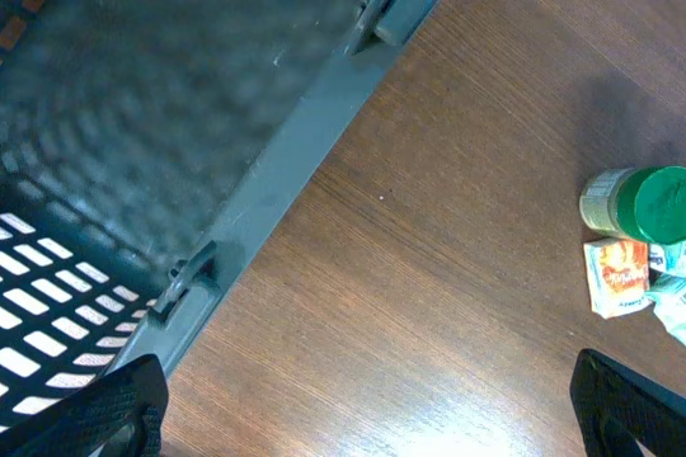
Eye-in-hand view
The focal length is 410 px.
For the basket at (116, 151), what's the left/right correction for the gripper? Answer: 22.4 cm left.
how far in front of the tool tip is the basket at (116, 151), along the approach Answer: 28.0 cm.
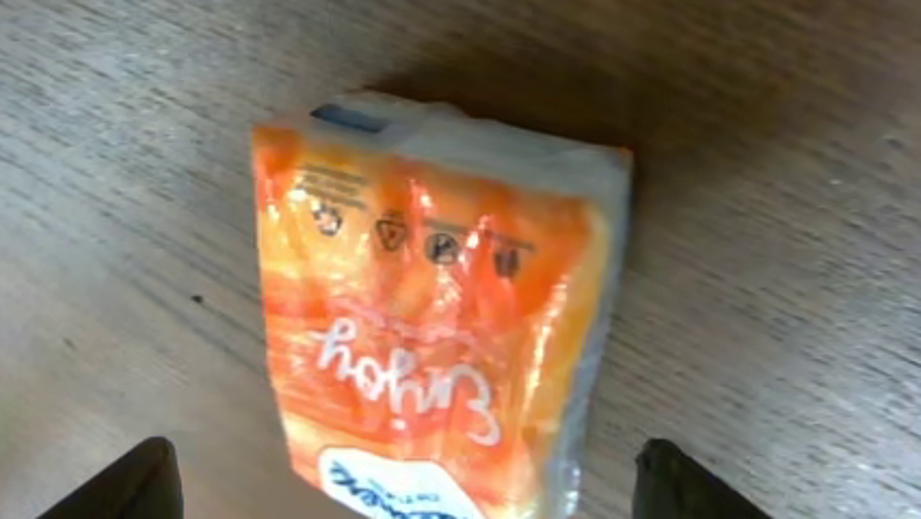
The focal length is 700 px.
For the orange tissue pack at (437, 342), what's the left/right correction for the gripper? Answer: 0.5 cm right.
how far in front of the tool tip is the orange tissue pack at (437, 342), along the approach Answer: 0.7 cm.
